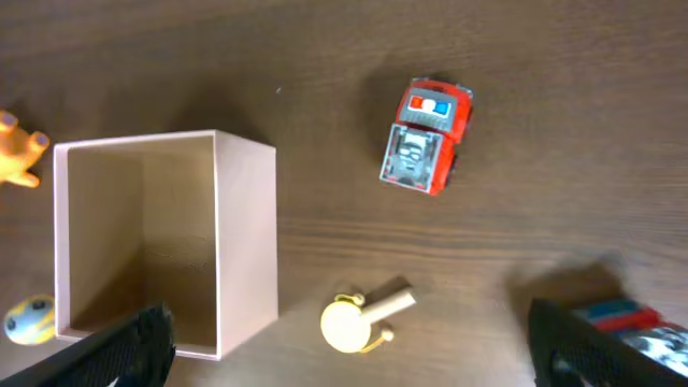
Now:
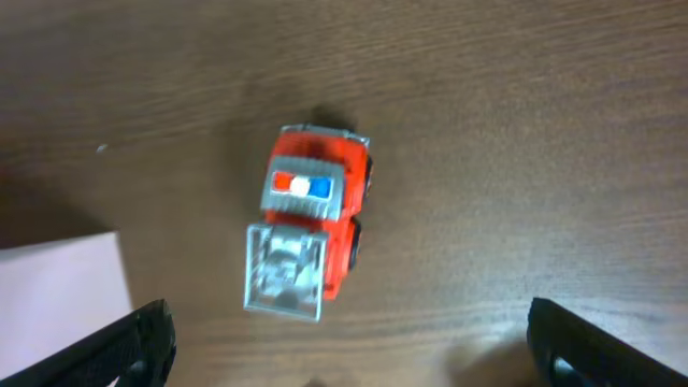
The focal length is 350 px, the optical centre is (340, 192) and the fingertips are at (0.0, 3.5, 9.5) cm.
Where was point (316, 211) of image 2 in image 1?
[436, 123]
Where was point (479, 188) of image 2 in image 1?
[554, 142]
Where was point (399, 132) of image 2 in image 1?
[494, 97]
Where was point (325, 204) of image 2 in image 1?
[442, 120]
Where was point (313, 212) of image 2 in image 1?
[433, 124]
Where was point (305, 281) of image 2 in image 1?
[420, 171]
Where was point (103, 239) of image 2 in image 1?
[271, 149]
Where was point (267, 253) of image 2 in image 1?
[399, 145]
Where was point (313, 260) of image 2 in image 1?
[428, 156]
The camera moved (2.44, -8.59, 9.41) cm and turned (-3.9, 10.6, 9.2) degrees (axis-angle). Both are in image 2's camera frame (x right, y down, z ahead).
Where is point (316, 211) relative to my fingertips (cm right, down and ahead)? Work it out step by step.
Match in image 1: (436, 123)
Lens distortion: small
Corrected for the turn = (436, 123) rotated by (3.9, -10.6, -9.2) degrees = (356, 91)
Disparity in y = 91 - 211 = -120 px
Pixels from centre = 91 - 192 = -101 px
Depth = (focal length * move down - pixels from centre * move ahead) / disparity = (350 * (-8.59) - (-101) * 9.41) / (-120) = (-3006.5 - (-950.41)) / (-120) = -2056.09 / (-120) = 17.1 cm
Right of the camera = (x - centre x) * depth / focal length = (316 - 340) * 17.1 / 350 = -1.2 cm
Down from the camera = (y - centre y) * depth / focal length = (211 - 192) * 17.1 / 350 = 0.9 cm
From the fingertips = (right, down, depth) - fingertips = (-1.2, 0.9, 17.1) - (0.0, 3.5, 9.5) = (-1.2, -2.6, 7.6) cm
Between the fingers? no
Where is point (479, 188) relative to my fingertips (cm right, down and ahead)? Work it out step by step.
Match in image 1: (554, 142)
Lens distortion: small
Corrected for the turn = (554, 142) rotated by (3.9, -10.6, -9.2) degrees = (464, 96)
Disparity in y = 96 - 188 = -92 px
Pixels from centre = 96 - 192 = -96 px
Depth = (focal length * move down - pixels from centre * move ahead) / disparity = (350 * (-8.59) - (-96) * 9.41) / (-92) = (-3006.5 - (-903.36)) / (-92) = -2103.14 / (-92) = 22.9 cm
Right of the camera = (x - centre x) * depth / focal length = (479 - 340) * 22.9 / 350 = 9.1 cm
Down from the camera = (y - centre y) * depth / focal length = (188 - 192) * 22.9 / 350 = -0.3 cm
From the fingertips = (right, down, depth) - fingertips = (9.1, -0.3, 22.9) - (0.0, 3.5, 9.5) = (9.1, -3.8, 13.4) cm
Between the fingers? no
